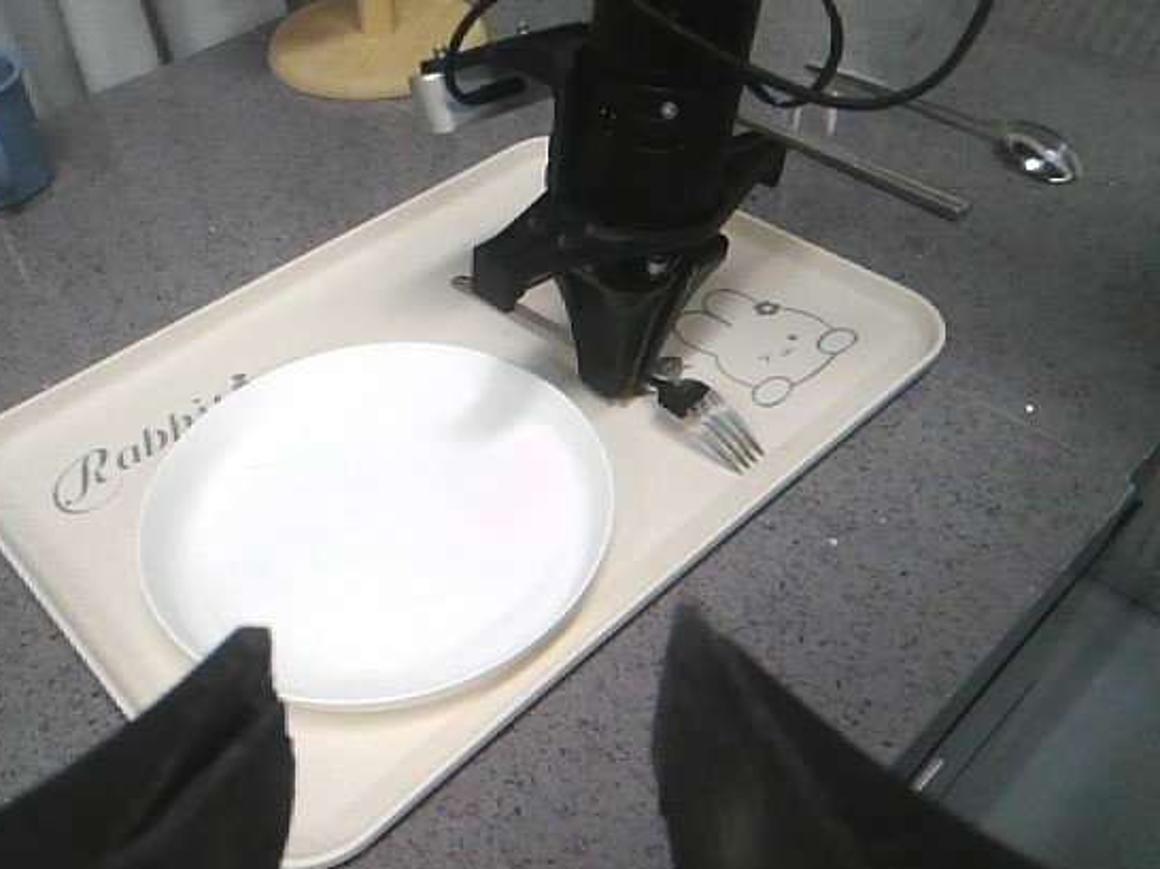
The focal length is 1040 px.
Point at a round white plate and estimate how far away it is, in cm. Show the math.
Position in the image: (387, 504)
Edges: (148, 601), (602, 450)
Size in the image = sqrt((602 - 148)^2 + (601 - 450)^2) = 478 px
True size ≈ 18.0 cm
Depth = focal length * true size / size in the image = 1040 * 18.0 / 478 = 39.2 cm
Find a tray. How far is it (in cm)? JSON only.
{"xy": [808, 341], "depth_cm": 47.6}
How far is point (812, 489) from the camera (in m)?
0.416
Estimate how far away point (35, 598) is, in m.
0.406
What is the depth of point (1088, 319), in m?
0.475
